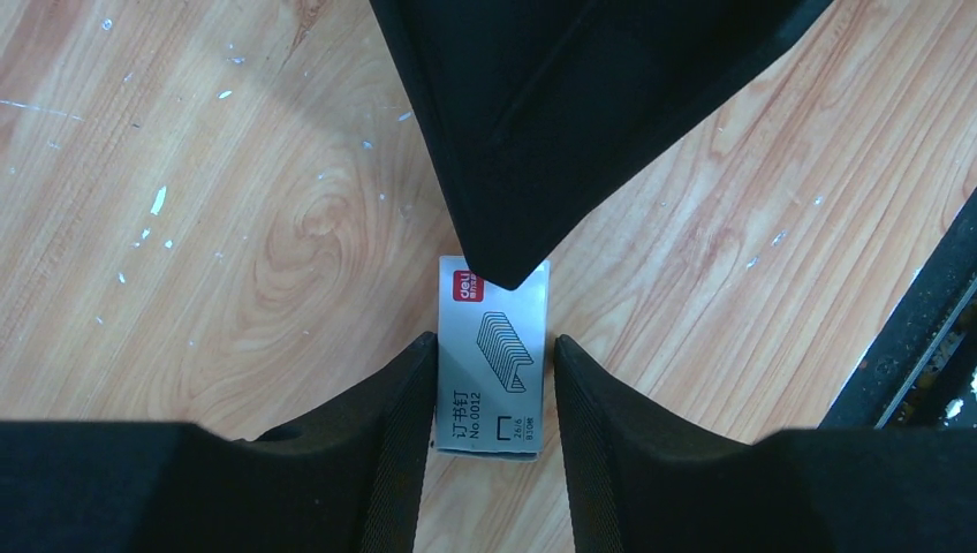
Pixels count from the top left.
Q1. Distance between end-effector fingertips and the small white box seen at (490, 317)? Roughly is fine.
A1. 17mm from the fingertips.

